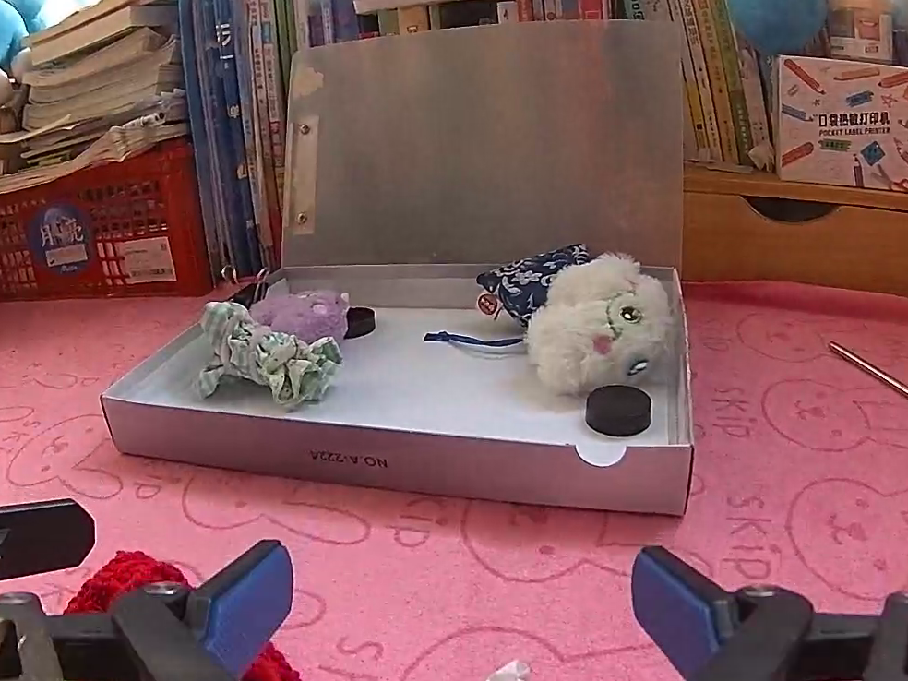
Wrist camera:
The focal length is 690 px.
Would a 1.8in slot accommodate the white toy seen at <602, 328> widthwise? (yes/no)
no
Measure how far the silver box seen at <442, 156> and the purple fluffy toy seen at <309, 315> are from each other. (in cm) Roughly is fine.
It's about 17cm.
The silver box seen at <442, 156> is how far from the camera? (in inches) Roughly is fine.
Estimated at 19in.
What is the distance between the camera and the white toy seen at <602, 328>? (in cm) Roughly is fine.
The camera is 35cm from the white toy seen at <602, 328>.
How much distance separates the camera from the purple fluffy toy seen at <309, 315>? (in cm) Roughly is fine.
41cm from the camera.
